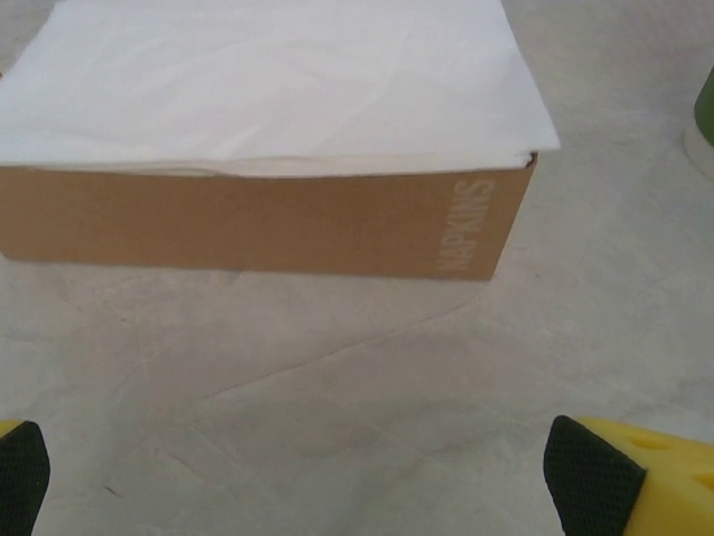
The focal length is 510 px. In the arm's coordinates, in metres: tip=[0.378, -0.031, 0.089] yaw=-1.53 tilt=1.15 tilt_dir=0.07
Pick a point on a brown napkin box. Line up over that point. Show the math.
Brown napkin box: pixel (233, 217)
Going straight down, the gripper lands at: (311, 532)
Offset right in the image ≈ -0.023 m
Offset up in the image ≈ 0.092 m
Image right, in the arm's axes = (cos(yaw), sin(yaw)) = (cos(-1.53), sin(-1.53)) = (0.041, -0.999)
Image up, in the arm's axes = (-sin(yaw), cos(yaw)) = (0.999, 0.041)
Move = offset right × image right + offset up × image up = -0.023 × (0.041, -0.999) + 0.092 × (0.999, 0.041) = (0.091, 0.027) m
Goal = tip + move = (0.378, -0.031) + (0.091, 0.027) = (0.469, -0.004) m
Length of the move = √(0.091² + 0.027²) = 0.095 m
Lined up before the move (within 0.02 m)? 0.095 ≥ 0.02, so no
